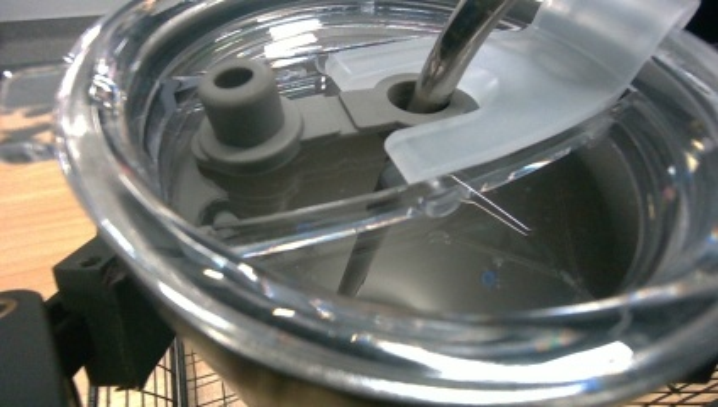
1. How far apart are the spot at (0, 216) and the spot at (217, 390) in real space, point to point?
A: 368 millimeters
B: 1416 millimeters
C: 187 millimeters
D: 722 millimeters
C: 187 millimeters
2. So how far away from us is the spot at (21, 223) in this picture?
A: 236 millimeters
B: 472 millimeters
A: 236 millimeters
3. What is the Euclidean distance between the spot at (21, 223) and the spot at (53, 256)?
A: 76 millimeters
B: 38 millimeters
B: 38 millimeters
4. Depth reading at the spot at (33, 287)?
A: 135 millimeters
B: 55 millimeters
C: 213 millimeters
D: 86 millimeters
C: 213 millimeters
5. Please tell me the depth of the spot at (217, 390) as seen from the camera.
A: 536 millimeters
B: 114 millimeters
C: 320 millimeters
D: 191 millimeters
D: 191 millimeters
